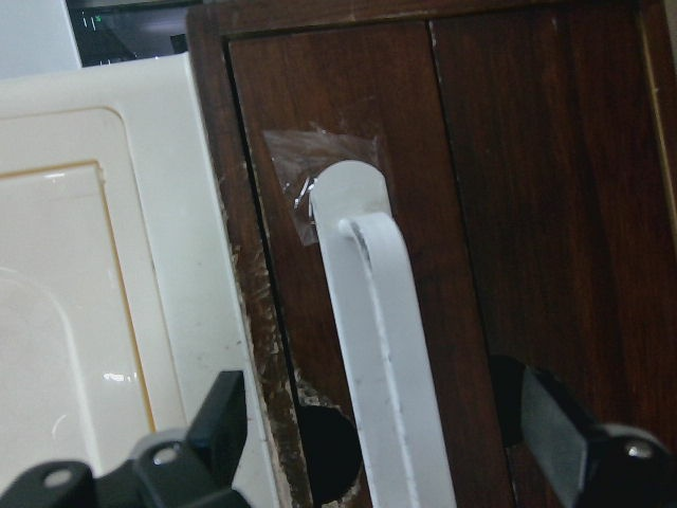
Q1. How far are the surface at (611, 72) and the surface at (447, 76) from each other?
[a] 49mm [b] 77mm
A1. [b]

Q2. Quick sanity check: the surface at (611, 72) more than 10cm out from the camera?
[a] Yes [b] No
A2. [a]

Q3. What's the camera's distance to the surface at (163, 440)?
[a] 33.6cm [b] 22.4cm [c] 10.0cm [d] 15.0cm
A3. [c]

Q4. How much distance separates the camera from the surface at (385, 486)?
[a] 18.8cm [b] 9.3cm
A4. [a]

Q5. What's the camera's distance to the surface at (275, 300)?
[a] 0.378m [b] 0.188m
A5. [b]

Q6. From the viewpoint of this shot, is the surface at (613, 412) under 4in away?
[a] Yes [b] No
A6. [b]

